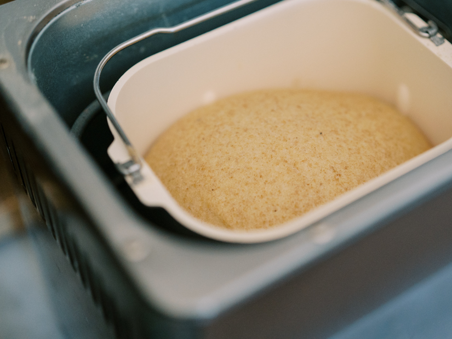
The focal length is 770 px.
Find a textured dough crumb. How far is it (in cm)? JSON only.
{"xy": [279, 152], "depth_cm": 37.1}
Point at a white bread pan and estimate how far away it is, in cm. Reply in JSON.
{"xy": [292, 61], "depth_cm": 42.9}
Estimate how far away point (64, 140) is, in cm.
30.8
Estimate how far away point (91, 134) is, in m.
0.398
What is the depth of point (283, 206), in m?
0.355
